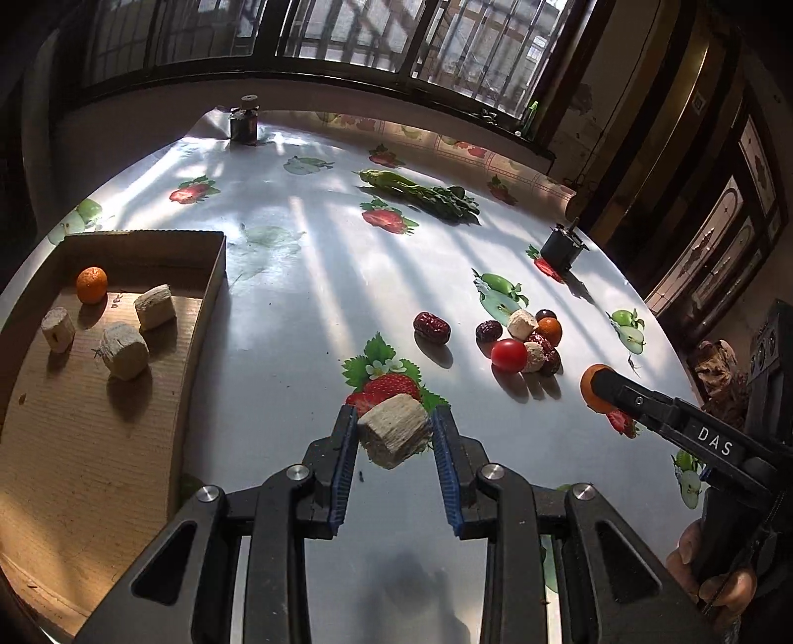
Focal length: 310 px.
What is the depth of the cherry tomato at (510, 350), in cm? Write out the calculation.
Real span ≈ 2.8 cm
Endpoints: (504, 371), (514, 339)
Span in pixels = √((514 - 504)² + (371 - 339)²) = 34 px
Distance from the camera = focal length × real span / span in pixels = 310 × 2.8 / 34 = 25.5 cm
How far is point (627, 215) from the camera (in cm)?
99.3
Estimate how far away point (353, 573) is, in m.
0.126
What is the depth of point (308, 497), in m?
0.072
